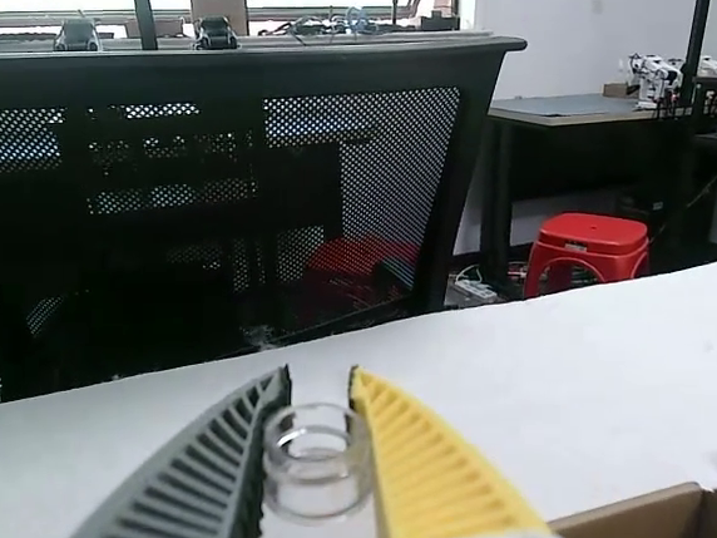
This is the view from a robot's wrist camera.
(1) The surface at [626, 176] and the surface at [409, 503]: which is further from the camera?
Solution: From the camera's viewpoint, the farther of the surface at [626, 176] and the surface at [409, 503] is the surface at [626, 176].
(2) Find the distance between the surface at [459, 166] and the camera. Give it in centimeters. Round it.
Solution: The estimated depth of the surface at [459, 166] from the camera is 48 cm.
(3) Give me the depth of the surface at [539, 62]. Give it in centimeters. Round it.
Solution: The depth of the surface at [539, 62] is 207 cm.
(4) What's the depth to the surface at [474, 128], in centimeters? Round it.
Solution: The depth of the surface at [474, 128] is 47 cm.
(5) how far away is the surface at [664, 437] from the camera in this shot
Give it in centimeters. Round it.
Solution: The surface at [664, 437] appears at a camera distance of 29 cm.
